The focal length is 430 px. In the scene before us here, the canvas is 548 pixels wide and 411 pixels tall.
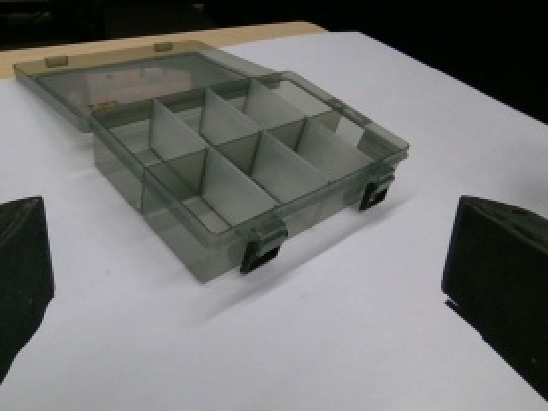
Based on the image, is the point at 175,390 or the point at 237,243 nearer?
the point at 175,390

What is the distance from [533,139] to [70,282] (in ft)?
1.691

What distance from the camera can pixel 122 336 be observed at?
202mm

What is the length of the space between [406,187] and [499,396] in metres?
0.178

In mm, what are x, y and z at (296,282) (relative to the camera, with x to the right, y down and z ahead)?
(13, 46, 261)

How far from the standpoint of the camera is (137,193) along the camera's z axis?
0.256m

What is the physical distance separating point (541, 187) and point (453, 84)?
21.7 centimetres

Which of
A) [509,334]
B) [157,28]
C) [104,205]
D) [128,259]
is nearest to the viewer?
[509,334]

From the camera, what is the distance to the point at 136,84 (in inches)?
15.23

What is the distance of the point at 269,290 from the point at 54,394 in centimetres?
12.3

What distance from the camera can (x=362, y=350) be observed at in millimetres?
237

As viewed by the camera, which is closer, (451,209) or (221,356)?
(221,356)

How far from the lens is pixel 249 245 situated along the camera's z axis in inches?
9.36

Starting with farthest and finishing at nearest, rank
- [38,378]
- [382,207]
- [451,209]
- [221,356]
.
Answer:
[451,209] > [382,207] > [221,356] > [38,378]

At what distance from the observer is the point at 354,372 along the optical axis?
0.741 feet

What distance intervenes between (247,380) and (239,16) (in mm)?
1379

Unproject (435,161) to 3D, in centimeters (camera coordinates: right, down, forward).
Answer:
(14.9, -4.0, 42.4)

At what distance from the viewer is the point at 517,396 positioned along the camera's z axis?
0.244 m

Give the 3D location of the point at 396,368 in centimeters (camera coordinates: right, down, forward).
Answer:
(6.4, 8.6, 23.5)

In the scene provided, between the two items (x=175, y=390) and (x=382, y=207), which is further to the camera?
(x=382, y=207)

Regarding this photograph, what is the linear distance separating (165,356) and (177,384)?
15mm

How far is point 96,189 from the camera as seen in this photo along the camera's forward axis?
0.273 meters

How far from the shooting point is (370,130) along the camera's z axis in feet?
1.172
